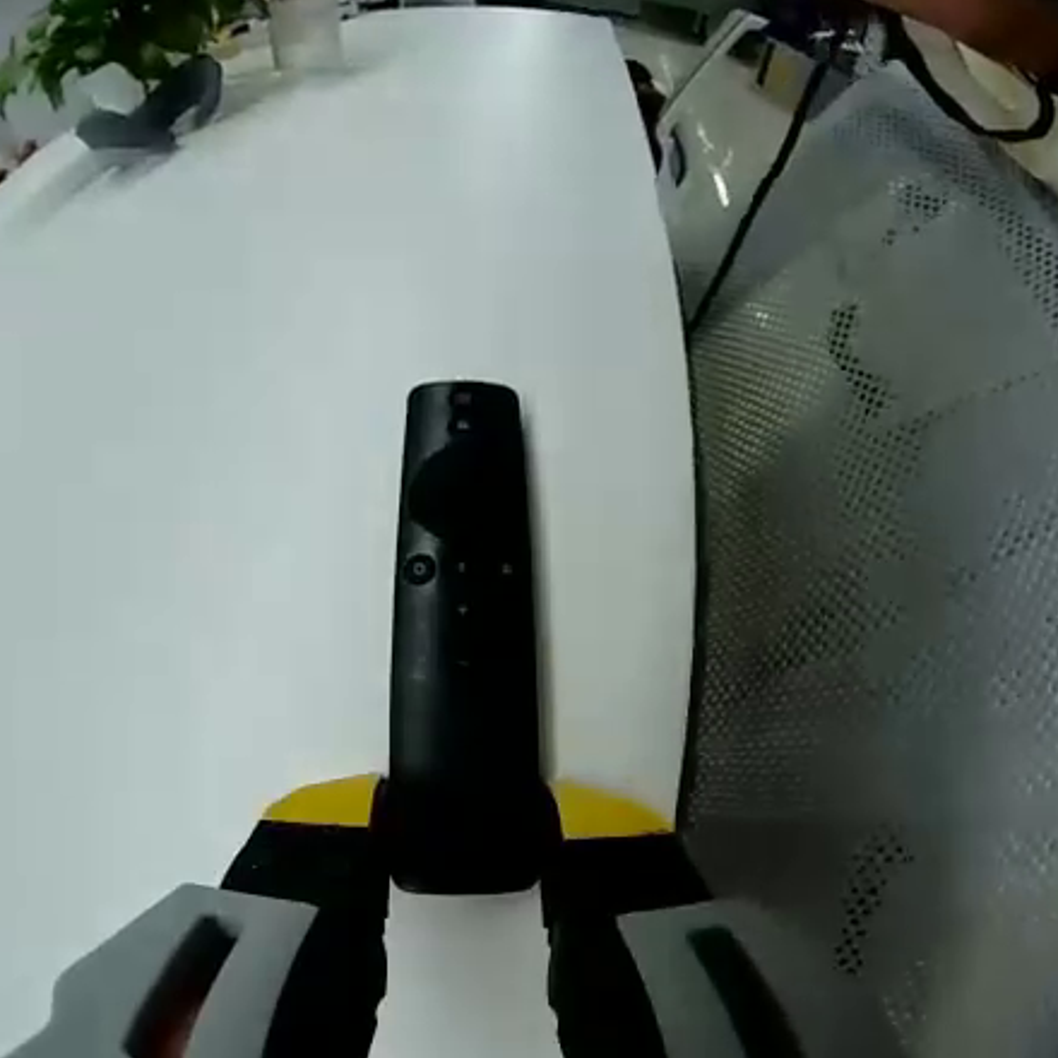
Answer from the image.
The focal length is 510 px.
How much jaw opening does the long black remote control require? about 0.035 m
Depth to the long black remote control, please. about 0.103 m
